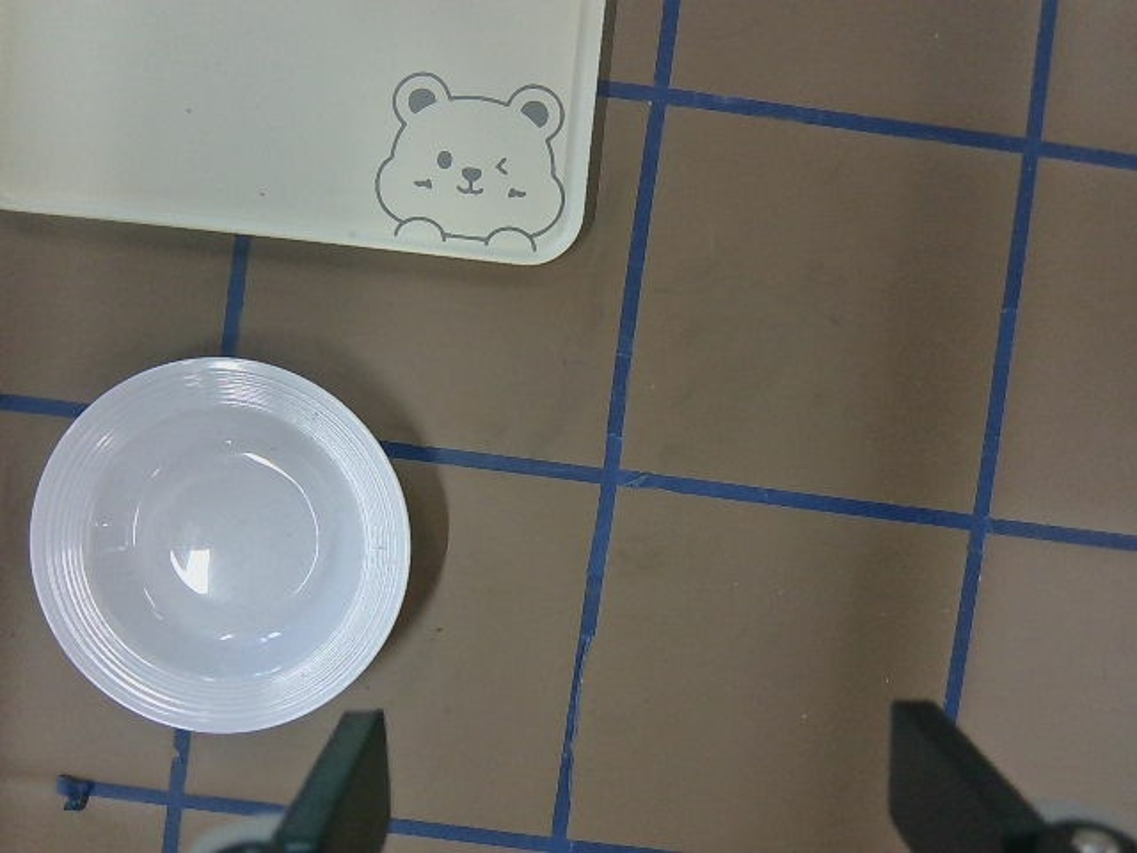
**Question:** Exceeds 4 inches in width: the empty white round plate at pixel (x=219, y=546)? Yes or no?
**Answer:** yes

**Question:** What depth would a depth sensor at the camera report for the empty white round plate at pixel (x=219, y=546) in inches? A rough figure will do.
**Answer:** 20

